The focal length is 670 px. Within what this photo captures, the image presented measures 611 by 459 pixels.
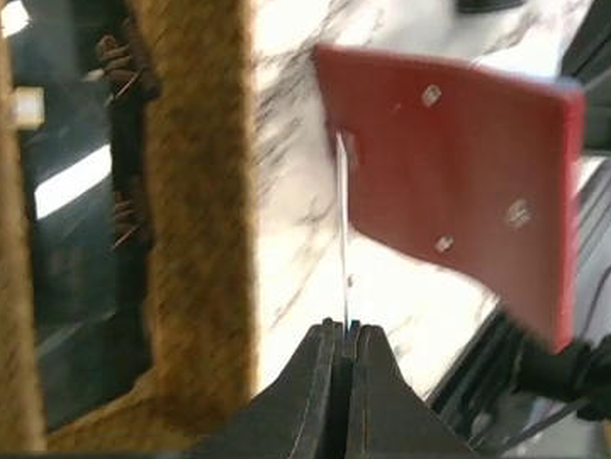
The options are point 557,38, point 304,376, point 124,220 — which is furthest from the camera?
point 557,38

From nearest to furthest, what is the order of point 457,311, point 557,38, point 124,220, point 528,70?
point 124,220 → point 457,311 → point 528,70 → point 557,38

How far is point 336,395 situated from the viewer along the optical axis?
100mm

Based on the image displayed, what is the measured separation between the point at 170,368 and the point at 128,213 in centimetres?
6.9

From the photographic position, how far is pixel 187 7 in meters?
0.246

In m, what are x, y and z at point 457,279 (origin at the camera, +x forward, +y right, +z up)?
(0.497, 0.116, -0.038)

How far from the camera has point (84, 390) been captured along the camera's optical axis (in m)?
0.256

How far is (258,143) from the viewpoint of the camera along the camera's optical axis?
1.051 ft

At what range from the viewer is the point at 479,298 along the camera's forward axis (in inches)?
20.90

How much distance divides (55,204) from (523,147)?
0.165 metres

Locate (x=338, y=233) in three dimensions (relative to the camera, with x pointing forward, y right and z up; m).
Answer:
(0.375, 0.019, -0.003)

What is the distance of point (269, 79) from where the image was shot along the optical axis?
0.319m

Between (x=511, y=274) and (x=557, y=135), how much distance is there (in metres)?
0.075

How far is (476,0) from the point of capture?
1.407 feet

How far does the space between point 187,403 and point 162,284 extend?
0.049 meters

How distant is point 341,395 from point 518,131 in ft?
0.548

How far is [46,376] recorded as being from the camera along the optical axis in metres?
0.244

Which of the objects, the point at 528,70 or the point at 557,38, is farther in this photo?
the point at 557,38

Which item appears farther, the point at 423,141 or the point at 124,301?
the point at 423,141

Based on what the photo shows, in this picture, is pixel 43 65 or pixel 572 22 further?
pixel 572 22

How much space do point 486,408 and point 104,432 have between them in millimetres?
382

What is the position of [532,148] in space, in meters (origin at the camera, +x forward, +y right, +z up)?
(0.234, 0.082, 0.029)

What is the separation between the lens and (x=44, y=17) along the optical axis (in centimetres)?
22.5
